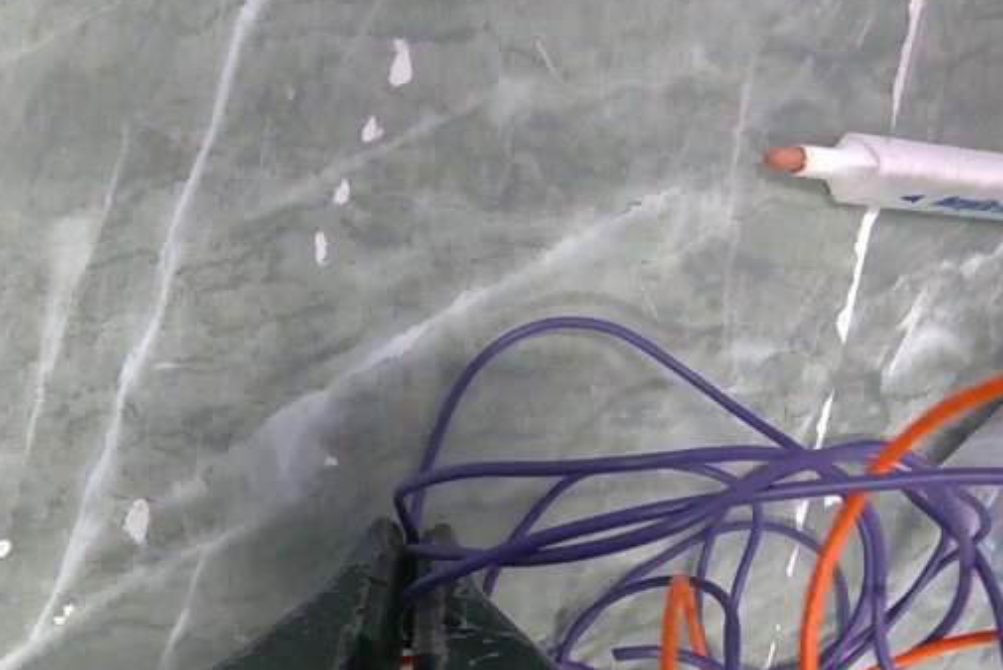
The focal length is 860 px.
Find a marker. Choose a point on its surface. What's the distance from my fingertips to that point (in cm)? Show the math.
Where the fingertips would meet: at (413, 539), depth ≈ 14.9 cm
Marker: at (886, 173), depth ≈ 15.7 cm
Ahead = object depth − fingertip depth = 15.7 − 14.9 = 0.8 cm
Right of the fingertips ≈ 8.7 cm
Down from the fingertips ≈ -6.6 cm
Total distance = √(ahead² + right² + down²) = √(0.8² + 8.7² + (-6.6)²) = 10.9 cm
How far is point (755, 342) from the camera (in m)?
0.170
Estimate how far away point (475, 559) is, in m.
0.122
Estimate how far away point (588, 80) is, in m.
0.144
